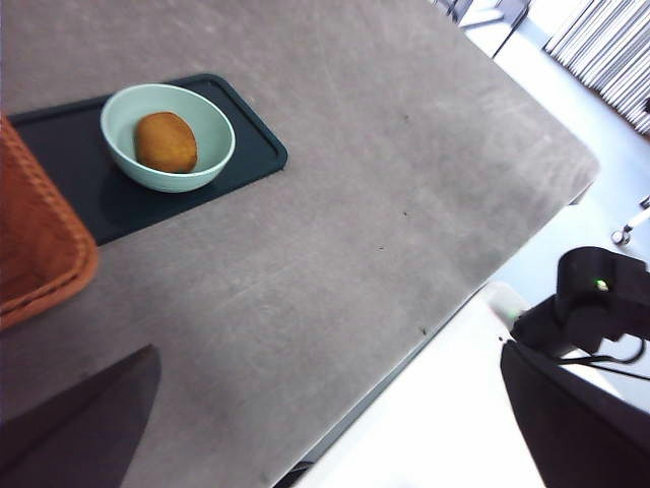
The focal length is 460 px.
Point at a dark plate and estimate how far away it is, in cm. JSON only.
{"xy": [246, 153], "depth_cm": 53.5}
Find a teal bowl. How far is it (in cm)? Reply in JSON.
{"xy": [174, 182], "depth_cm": 44.0}
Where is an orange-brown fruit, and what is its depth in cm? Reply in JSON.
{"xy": [165, 140], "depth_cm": 44.6}
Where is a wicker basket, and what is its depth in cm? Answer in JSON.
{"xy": [30, 234], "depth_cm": 36.3}
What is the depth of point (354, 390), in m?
0.425
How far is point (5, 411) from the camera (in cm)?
31.8
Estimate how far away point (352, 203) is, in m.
0.559
